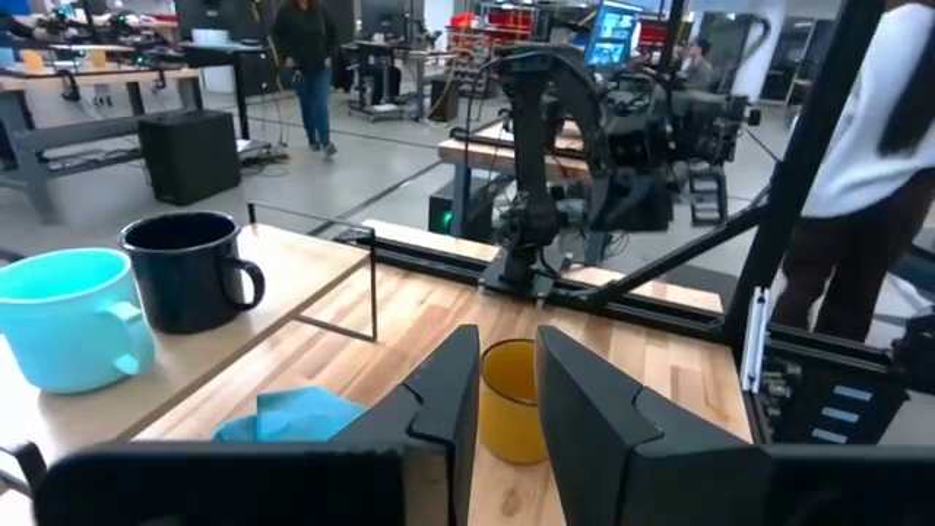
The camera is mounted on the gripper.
To center the gripper on the small teal mug at (66, 317), go left or right? It's left for the small teal mug at (66, 317).
Along the tool's pointing axis, how far past the tip is the small teal mug at (66, 317) (cm)? Round it. 20 cm ahead.
Exercise: find the lateral displacement from the fingertips to the black mug at (186, 271). Use cm. Round it. Roughly 26 cm left.
camera to the black mug at (186, 271) distance pls
Use cm. Round it. Around 41 cm.
